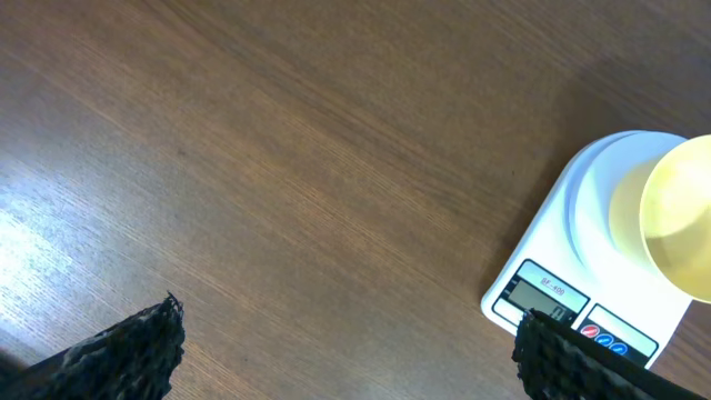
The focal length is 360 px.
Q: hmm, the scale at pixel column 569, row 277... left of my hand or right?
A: Right, that's it.
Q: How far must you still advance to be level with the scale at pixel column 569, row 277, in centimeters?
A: 17.7cm.
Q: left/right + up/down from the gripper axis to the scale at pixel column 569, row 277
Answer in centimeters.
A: You'd move 18.4cm right and 12.2cm down.
